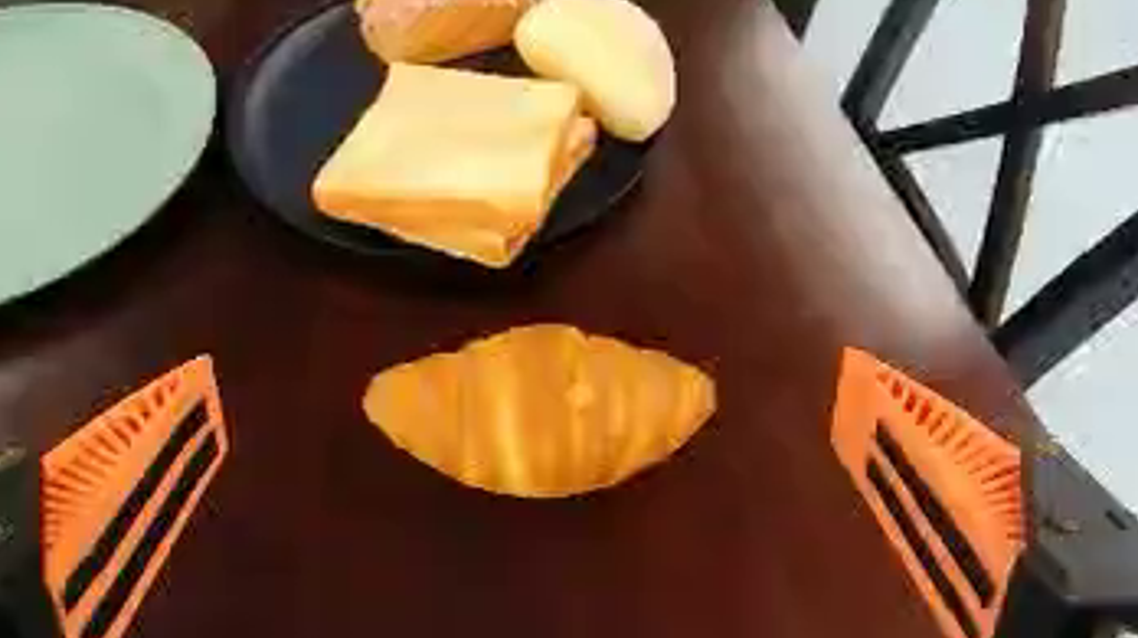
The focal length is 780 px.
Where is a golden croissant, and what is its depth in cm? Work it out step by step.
Position in the image: (544, 410)
Edges: (367, 412), (714, 412)
Span in pixels = 714 − 367 = 347 px
Actual span ≈ 14.1 cm
Depth = focal length × actual span ÷ span in pixels = 780 × 14.1 ÷ 347 = 31.7 cm
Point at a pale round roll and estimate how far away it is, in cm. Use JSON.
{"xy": [609, 60], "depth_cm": 42.8}
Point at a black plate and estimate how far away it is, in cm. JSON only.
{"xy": [259, 152], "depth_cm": 43.4}
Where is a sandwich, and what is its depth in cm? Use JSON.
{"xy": [443, 158], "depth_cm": 37.9}
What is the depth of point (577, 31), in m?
0.441
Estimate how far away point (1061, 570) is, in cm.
11.1
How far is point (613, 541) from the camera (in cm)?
30.5
